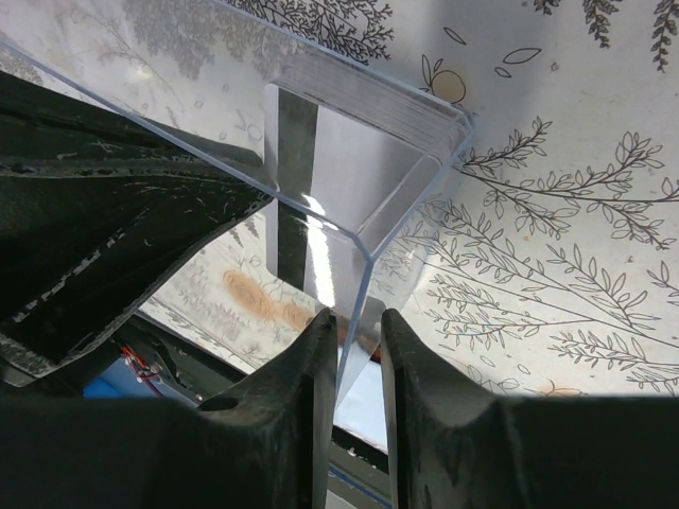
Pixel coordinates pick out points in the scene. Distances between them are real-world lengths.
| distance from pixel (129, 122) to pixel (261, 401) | 8.6 cm |
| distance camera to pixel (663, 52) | 9.4 cm |
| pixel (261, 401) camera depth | 7.7 cm |
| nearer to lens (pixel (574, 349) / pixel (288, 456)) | Pixel (288, 456) |
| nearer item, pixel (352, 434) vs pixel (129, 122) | Pixel (129, 122) |
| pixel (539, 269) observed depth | 14.9 cm |
